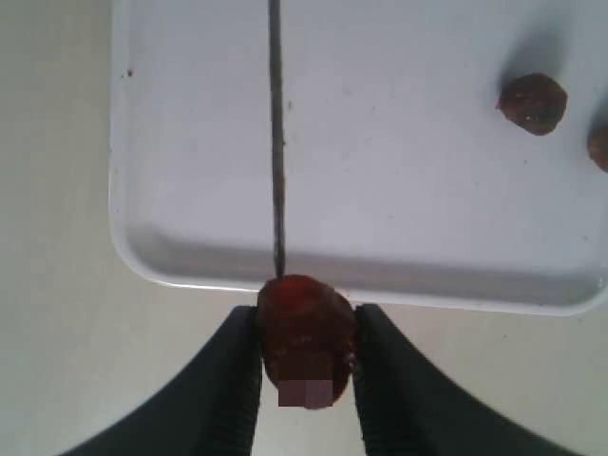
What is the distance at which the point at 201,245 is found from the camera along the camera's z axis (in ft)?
0.752

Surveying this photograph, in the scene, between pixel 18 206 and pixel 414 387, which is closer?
pixel 414 387

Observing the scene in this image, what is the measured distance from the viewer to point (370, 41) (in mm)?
209

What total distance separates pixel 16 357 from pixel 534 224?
0.892ft

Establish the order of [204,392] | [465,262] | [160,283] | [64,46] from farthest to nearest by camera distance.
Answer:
1. [465,262]
2. [160,283]
3. [64,46]
4. [204,392]

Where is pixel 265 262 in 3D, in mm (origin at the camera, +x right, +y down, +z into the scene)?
(-19, 27, 235)

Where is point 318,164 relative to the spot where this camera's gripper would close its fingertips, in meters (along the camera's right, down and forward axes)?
(0.006, -0.055, 0.103)

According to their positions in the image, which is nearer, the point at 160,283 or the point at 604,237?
the point at 160,283

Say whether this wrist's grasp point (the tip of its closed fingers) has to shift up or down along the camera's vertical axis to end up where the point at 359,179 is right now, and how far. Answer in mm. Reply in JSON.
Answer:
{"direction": "up", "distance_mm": 49}

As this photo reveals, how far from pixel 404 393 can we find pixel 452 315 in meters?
0.194

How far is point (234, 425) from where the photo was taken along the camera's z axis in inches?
3.28

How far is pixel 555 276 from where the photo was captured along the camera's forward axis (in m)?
0.255

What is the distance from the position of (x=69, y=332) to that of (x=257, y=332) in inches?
6.68

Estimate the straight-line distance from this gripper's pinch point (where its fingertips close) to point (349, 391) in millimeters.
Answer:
162

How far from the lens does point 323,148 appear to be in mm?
221

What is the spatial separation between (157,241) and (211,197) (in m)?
0.034

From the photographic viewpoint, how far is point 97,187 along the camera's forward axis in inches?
8.51

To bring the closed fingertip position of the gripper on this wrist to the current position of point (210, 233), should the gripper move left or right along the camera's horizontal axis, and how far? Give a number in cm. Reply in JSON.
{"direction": "left", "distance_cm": 4.6}

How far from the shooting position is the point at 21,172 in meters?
0.211

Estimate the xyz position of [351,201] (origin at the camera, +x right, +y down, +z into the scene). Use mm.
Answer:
(25, -4, 231)

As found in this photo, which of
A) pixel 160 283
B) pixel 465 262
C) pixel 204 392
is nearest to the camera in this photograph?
pixel 204 392

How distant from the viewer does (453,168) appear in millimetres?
231

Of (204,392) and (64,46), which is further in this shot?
(64,46)

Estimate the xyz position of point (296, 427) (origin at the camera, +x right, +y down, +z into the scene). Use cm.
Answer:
(-0.3, 12.4, 26.8)

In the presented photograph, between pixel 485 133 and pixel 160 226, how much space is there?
0.163 metres

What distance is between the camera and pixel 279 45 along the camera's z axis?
0.674ft

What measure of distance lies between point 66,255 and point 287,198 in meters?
0.108
